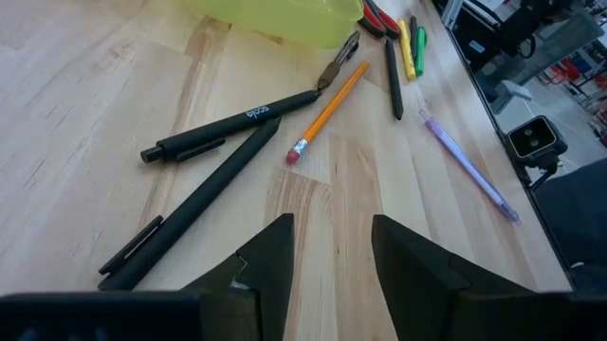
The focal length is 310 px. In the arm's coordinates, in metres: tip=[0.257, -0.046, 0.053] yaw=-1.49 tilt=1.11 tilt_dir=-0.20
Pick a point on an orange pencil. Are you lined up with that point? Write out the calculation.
Orange pencil: at (296, 152)
Spot straight below the gripper: (268, 280)
Offset right in the image ≈ 0.008 m
Offset up in the image ≈ 0.081 m
Image right, in the arm's axes = (cos(yaw), sin(yaw)) = (cos(-1.49), sin(-1.49)) = (0.081, -0.997)
Image up, in the arm's axes = (-sin(yaw), cos(yaw)) = (0.997, 0.081)
Move = offset right × image right + offset up × image up = 0.008 × (0.081, -0.997) + 0.081 × (0.997, 0.081) = (0.081, -0.001) m
New position = tip + move = (0.257, -0.046) + (0.081, -0.001) = (0.338, -0.047) m
Length of the move = √(0.081² + (-0.001)²) = 0.081 m
Lined up (within 0.02 m)? 0.081 ≥ 0.02, so no
